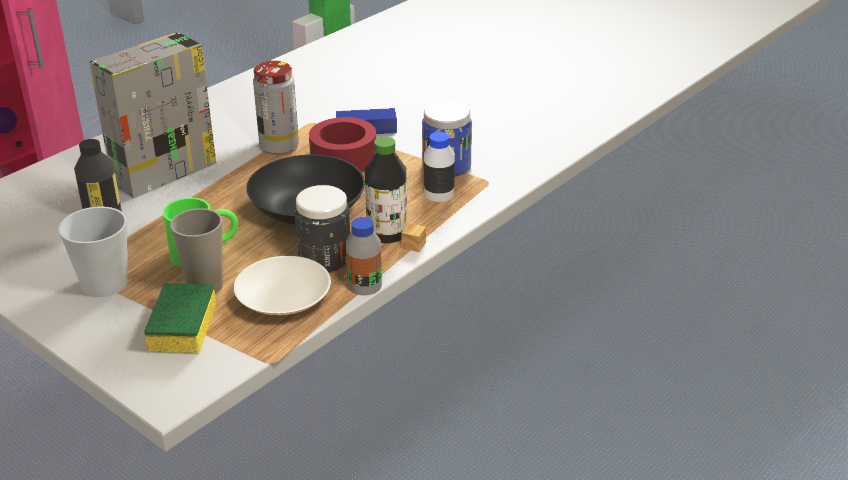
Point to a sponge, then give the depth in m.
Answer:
(180, 318), 1.464 m

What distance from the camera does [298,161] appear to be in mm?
1793

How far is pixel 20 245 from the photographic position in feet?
5.468

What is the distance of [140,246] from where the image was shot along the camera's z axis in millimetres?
1662

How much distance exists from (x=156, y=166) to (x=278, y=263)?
0.321m

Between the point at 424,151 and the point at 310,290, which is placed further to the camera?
the point at 424,151

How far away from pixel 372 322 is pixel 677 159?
113.2cm

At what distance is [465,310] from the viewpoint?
266.0 cm

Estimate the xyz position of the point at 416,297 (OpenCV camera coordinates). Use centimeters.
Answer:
(-1.8, 13.8, 270.3)

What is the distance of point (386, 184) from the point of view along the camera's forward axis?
63.35 inches

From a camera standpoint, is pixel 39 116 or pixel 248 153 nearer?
pixel 248 153

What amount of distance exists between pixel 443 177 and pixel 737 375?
1055 millimetres

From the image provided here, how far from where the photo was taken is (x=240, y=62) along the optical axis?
3.790 metres

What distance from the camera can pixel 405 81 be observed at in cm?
211.1

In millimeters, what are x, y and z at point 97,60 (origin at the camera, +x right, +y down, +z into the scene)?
(-491, -270, 1695)

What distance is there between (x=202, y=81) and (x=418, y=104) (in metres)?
0.427

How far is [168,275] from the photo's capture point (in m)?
1.602

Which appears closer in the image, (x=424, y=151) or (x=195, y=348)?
(x=195, y=348)

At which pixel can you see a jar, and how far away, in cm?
(452, 125), 176.7 cm
